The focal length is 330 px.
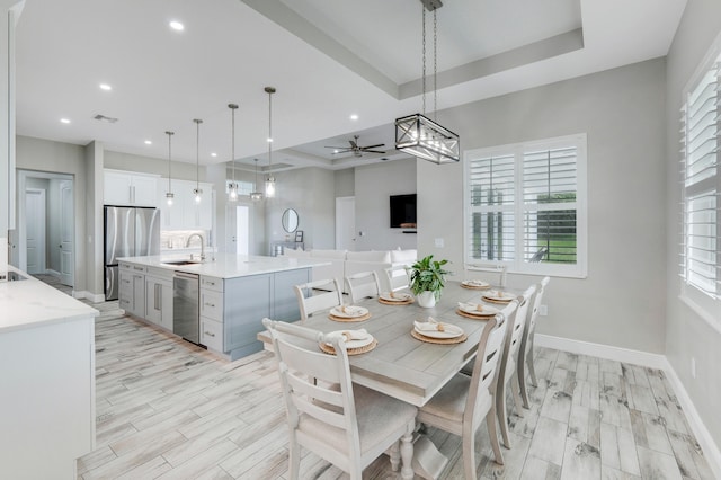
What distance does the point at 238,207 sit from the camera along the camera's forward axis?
1050 cm

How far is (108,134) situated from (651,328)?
24.7 feet

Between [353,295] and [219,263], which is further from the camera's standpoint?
[219,263]

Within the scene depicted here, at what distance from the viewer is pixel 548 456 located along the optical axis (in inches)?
75.0

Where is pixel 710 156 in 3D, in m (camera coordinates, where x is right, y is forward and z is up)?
(2.21, 2.10, 0.53)

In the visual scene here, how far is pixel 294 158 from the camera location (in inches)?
324

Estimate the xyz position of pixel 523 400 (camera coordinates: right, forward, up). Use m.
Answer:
(1.22, 2.48, -1.20)

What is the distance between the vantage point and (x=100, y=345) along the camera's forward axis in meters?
3.71

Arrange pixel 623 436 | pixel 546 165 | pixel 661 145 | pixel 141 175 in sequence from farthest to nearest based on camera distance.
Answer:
pixel 141 175 > pixel 546 165 > pixel 661 145 > pixel 623 436

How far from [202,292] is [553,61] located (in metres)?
4.15

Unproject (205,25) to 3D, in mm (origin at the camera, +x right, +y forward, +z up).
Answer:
(-1175, 2514, 1627)

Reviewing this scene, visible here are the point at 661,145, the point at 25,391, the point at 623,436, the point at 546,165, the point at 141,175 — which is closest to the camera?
the point at 25,391

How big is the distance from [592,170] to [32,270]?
12360 millimetres

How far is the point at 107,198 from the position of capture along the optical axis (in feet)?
19.4

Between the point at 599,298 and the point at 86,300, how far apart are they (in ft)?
25.8

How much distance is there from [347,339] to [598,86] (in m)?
3.63

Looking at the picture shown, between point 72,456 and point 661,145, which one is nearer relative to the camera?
point 72,456

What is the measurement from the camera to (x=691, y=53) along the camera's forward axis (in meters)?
2.32

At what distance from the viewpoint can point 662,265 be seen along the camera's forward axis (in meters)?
3.07

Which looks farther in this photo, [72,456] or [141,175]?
[141,175]

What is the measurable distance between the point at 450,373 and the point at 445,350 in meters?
0.19

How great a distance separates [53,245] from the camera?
8.52 m

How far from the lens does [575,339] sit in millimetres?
3492
